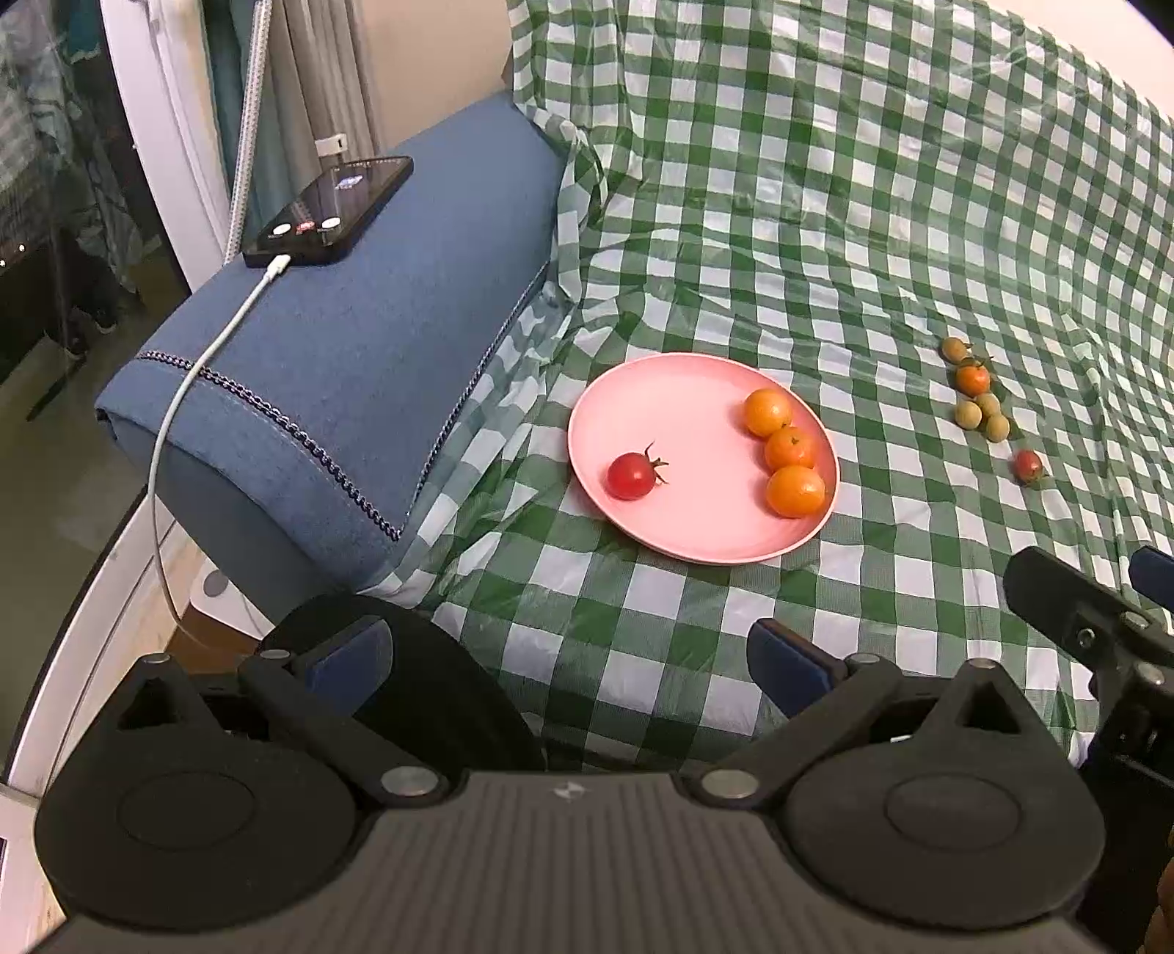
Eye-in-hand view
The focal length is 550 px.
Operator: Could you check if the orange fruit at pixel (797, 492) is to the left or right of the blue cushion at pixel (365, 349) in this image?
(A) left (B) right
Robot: B
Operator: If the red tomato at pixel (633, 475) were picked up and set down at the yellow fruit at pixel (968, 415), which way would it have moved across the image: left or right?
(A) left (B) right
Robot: B
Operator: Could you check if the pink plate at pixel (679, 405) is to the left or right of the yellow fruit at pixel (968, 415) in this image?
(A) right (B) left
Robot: B
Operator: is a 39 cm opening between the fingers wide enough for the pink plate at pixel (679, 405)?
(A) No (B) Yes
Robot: B
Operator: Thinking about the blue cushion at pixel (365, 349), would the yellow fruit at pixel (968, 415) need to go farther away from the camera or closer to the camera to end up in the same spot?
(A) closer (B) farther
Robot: A
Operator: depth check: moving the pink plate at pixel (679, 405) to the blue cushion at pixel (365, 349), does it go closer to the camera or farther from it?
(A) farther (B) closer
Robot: B
